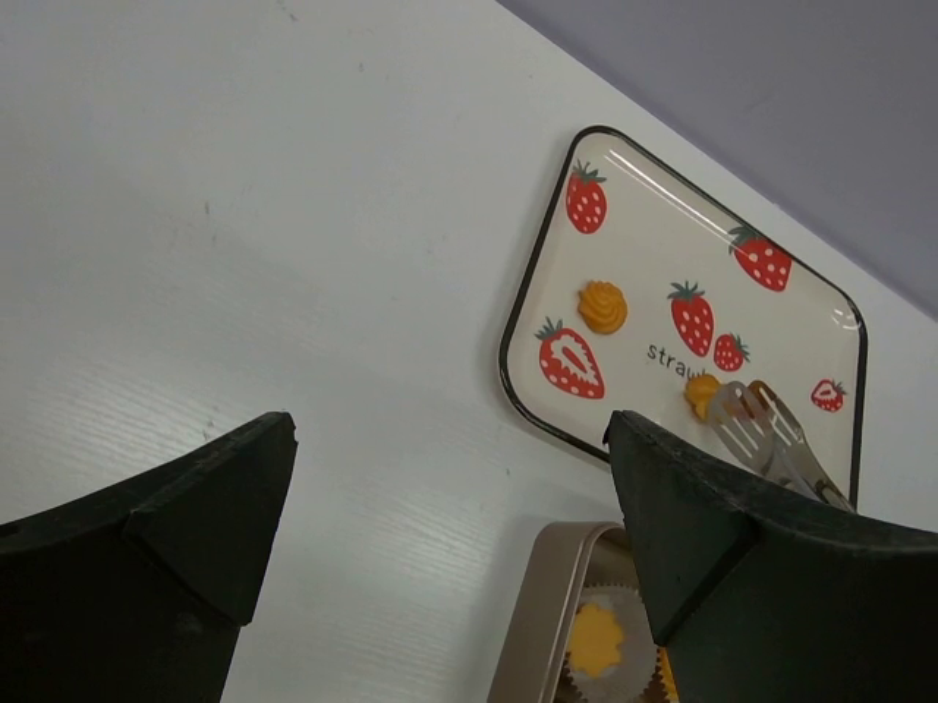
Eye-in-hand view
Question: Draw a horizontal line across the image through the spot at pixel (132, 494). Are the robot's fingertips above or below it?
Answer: Above.

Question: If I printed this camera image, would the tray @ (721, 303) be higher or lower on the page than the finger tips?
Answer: Higher.

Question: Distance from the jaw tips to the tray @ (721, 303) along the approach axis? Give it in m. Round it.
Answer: Approximately 0.26 m.

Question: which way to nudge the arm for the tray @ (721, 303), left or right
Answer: Right.

